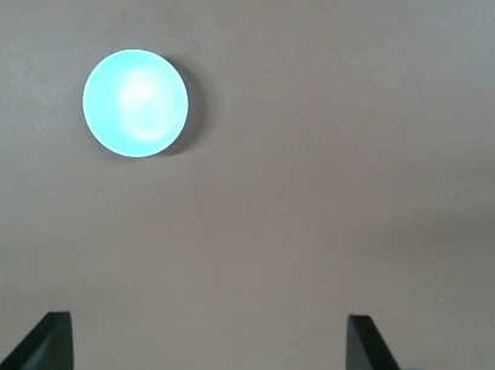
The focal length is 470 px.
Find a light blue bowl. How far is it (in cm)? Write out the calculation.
Position in the image: (136, 96)
Edge pixels: (136, 50), (136, 156)
Span in the image = 156 − 50 = 106 px
Actual span ≈ 12.3 cm
Distance = focal length × actual span ÷ span in the image = 470 × 12.3 ÷ 106 = 54.5 cm
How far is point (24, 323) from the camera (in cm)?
61.2
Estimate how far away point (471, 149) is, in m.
0.55
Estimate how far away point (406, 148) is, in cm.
55.4
